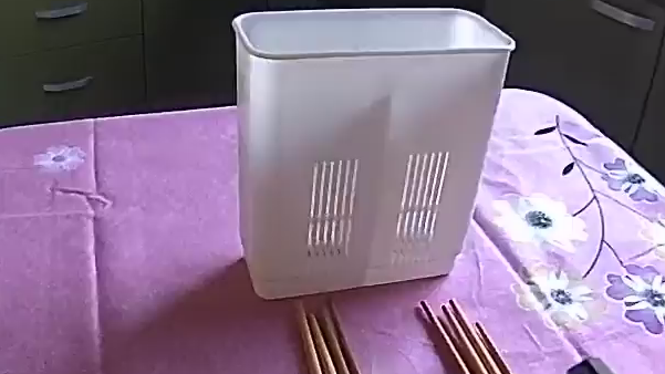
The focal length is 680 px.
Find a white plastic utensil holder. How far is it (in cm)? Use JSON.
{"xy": [371, 163], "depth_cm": 36.1}
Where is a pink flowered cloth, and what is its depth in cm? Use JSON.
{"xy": [103, 361], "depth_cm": 35.6}
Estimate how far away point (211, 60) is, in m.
2.10
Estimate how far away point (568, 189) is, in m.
0.52
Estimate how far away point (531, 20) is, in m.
1.16
